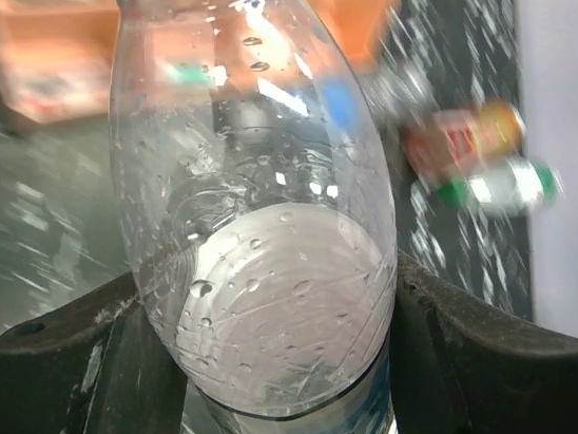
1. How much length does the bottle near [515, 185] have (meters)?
0.134
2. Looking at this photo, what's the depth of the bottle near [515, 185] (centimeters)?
57.4
